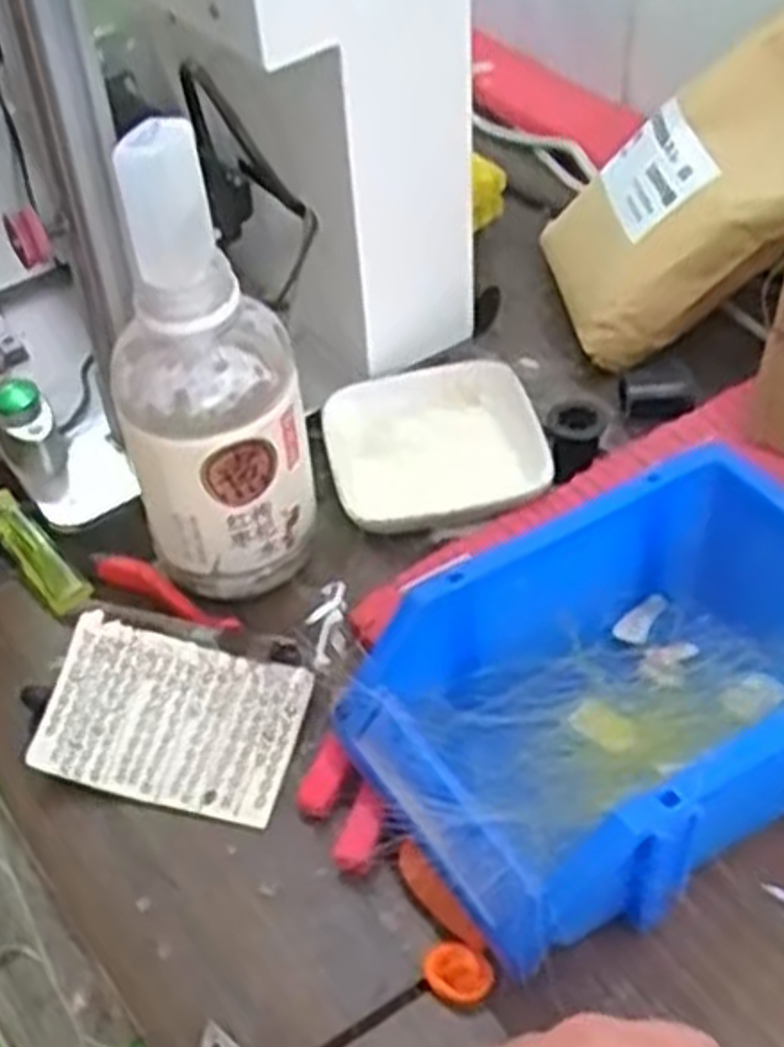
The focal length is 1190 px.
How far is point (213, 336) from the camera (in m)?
0.452
